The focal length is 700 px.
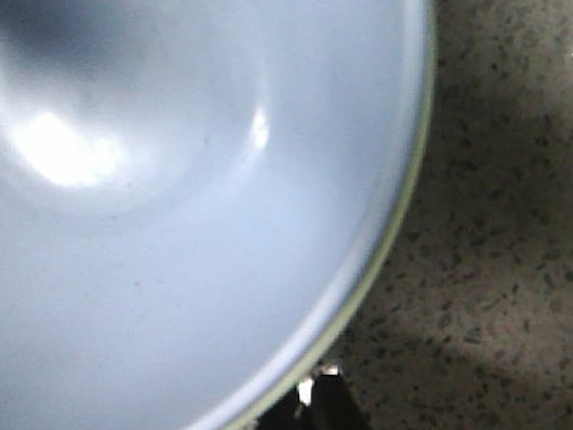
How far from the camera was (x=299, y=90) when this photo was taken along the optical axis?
5.51 inches

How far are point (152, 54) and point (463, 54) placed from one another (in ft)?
0.23

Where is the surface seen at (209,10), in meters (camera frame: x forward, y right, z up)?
(0.153, -0.017, 0.044)

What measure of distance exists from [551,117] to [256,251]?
0.07m

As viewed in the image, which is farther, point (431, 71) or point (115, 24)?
point (115, 24)

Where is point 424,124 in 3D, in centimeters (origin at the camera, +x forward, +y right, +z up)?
(9.6, 1.9, 1.2)

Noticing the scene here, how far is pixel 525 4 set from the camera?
15.3cm

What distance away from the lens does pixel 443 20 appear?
0.16 m

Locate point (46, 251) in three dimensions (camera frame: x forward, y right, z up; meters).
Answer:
(0.152, -0.052, -0.008)

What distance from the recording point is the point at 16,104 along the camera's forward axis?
16.1 cm

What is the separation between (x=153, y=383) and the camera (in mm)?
121

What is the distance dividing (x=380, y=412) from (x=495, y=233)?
45 millimetres

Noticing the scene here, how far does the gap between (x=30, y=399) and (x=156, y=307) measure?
0.03 metres

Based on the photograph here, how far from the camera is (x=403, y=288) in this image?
151 millimetres

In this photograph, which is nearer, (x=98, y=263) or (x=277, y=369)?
(x=277, y=369)

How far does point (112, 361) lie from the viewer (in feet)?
0.43

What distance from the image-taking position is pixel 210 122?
0.507 ft

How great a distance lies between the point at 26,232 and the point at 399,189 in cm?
9.3

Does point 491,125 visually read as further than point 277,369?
Yes

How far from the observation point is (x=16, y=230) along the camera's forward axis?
0.506ft
